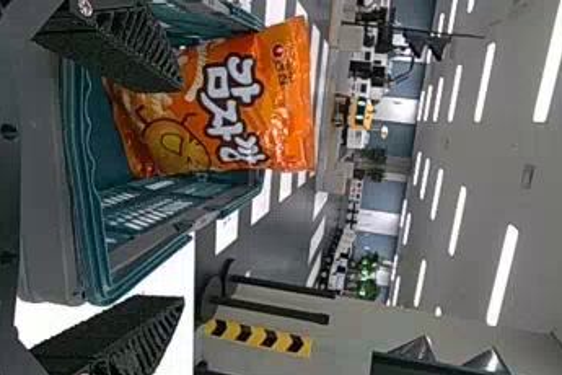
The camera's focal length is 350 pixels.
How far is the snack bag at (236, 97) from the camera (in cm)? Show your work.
Actual size ≈ 21.2 cm
Opposite edges: (112, 105), (307, 94)
Size in pixels = √((307 − 112)² + (105 − 94)²) = 195 px
Depth = focal length × actual size / size in pixels = 350 × 21.2 / 195 = 38.1 cm
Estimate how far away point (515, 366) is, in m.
2.433
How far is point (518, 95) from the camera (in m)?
4.316
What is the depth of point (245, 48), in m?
0.361
